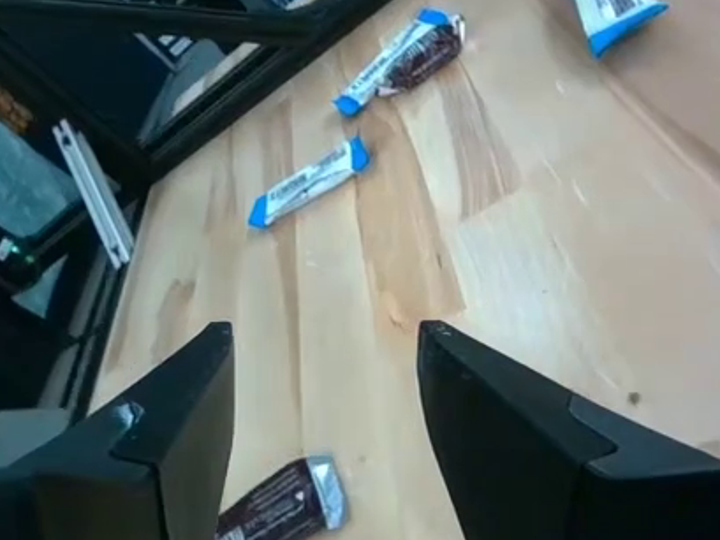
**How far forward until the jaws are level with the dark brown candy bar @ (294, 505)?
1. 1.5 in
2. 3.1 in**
2. 3.1 in

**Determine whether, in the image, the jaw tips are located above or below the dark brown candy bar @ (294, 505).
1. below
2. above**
2. above

